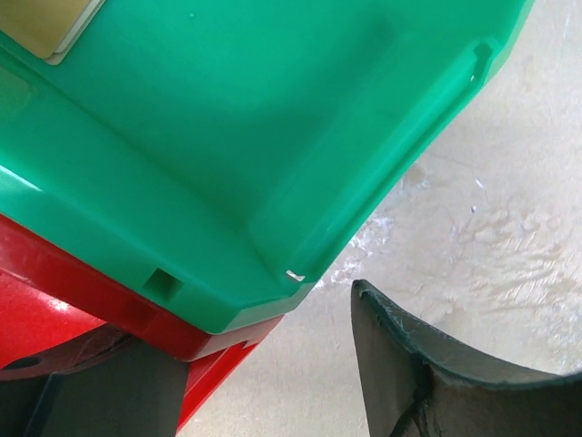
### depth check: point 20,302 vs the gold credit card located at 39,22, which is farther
Point 20,302.

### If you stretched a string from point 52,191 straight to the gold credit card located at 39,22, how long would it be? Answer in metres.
0.094m.

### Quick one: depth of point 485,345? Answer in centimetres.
22.5cm.

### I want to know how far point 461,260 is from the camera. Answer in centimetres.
20.1cm.

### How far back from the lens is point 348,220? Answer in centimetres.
13.7cm.

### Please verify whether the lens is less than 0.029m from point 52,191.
No.

